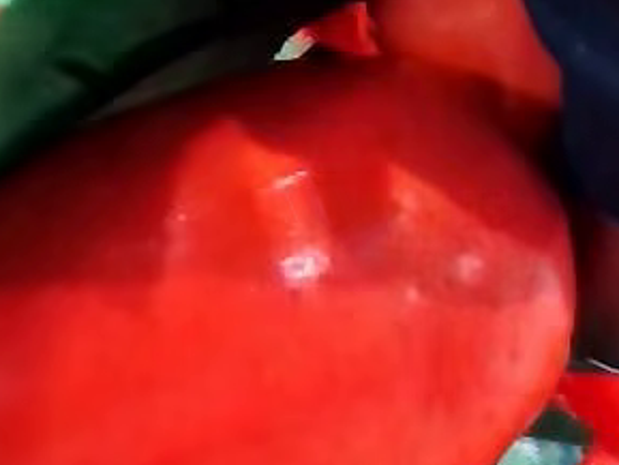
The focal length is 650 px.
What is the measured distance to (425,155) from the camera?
0.214 feet

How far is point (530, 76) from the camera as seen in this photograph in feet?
0.227

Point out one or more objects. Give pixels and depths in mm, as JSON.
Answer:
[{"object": "red tomato", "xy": [174, 367], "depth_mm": 61}]

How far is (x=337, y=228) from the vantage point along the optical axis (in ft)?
0.203

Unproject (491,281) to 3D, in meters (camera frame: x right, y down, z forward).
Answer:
(0.019, 0.005, 0.066)

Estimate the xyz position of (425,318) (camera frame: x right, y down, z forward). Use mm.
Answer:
(11, 8, 63)

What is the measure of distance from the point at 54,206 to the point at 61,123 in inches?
0.51

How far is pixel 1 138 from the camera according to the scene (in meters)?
0.069

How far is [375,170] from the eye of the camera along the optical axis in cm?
6.4

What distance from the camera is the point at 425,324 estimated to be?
6.3 centimetres

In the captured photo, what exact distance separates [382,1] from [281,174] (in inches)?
1.16

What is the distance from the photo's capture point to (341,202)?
0.062m

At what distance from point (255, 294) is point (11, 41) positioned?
0.036 m

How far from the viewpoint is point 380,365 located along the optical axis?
2.48 inches

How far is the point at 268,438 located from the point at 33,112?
0.132ft
